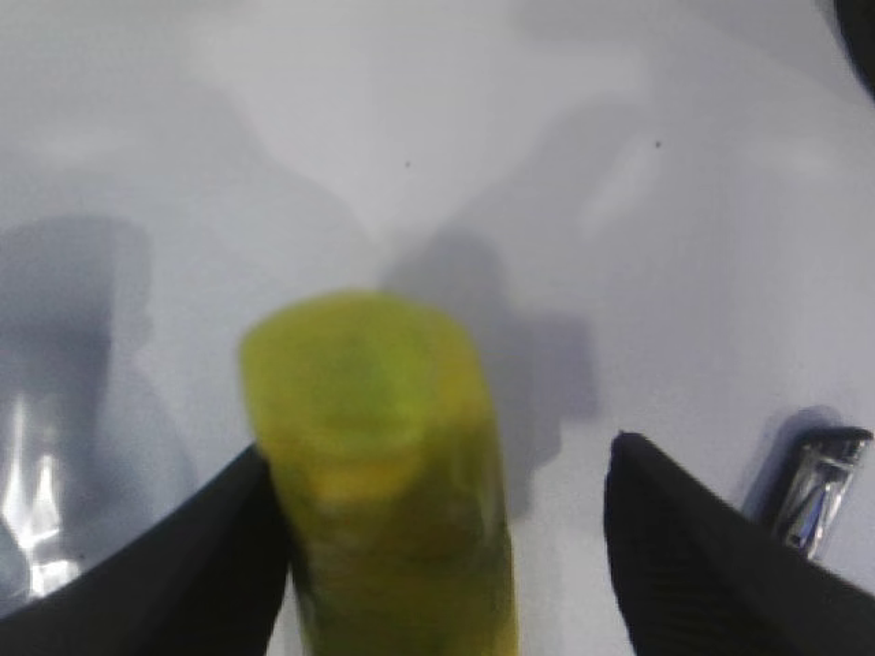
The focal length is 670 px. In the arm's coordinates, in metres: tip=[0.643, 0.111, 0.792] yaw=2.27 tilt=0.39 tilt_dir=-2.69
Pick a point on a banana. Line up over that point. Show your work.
Banana: at (383, 465)
Where the gripper would land: (450, 482)
Offset right in the picture ≈ -0.012 m
Offset up in the picture ≈ 0.007 m
Picture right, in the arm's axes = (cos(yaw), sin(yaw)) = (cos(2.27), sin(2.27)) = (-0.644, 0.765)
Picture up, in the arm's axes = (-sin(yaw), cos(yaw)) = (-0.765, -0.644)
Move = offset right × picture right + offset up × picture up = -0.012 × (-0.644, 0.765) + 0.007 × (-0.765, -0.644) = (0.002, -0.014) m
New position = tip + move = (0.643, 0.111) + (0.002, -0.014) = (0.645, 0.097) m
Length of the move = √(0.002² + (-0.014)²) = 0.014 m
Lined up already (within 0.02 m)? 0.014 < 0.02, so yes
